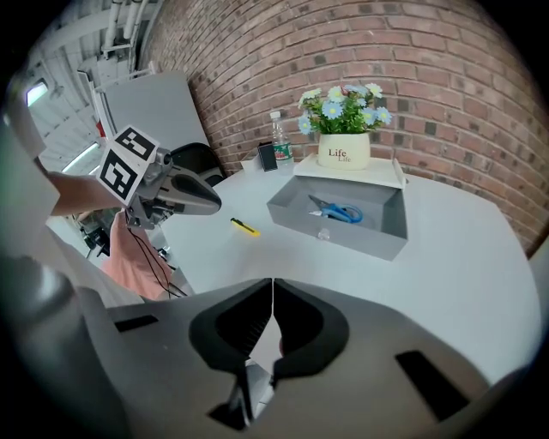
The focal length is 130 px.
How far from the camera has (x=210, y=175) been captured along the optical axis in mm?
791

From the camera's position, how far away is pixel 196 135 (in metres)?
0.680

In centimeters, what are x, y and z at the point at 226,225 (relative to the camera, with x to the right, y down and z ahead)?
(-14.0, 2.4, 34.3)

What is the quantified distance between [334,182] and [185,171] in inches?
12.90

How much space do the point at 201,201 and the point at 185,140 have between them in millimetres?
777

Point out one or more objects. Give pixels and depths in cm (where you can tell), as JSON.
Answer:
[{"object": "grey box", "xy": [342, 236], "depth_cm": 20.3}, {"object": "brick wall", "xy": [412, 77]}, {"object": "plastic bottle", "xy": [277, 141], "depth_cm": 41.8}, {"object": "cream flower pot", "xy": [342, 150], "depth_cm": 25.4}, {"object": "low white riser", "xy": [390, 175], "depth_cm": 22.7}]

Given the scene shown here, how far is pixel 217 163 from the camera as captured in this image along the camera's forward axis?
807 millimetres

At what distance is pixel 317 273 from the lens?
0.197 metres

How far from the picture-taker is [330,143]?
0.259 m

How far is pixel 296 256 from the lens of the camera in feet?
0.759

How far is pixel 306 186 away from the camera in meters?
0.344

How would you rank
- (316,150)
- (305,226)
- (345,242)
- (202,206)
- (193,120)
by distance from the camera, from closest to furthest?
(202,206)
(345,242)
(305,226)
(316,150)
(193,120)

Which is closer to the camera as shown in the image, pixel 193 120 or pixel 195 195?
pixel 195 195

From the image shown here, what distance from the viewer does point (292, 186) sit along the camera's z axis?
1.011 feet

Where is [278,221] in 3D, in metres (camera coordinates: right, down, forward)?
(0.005, 0.012, 0.286)

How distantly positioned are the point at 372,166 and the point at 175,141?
3.121ft

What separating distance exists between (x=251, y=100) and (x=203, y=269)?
2.402 feet

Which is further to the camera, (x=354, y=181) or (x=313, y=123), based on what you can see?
(x=354, y=181)
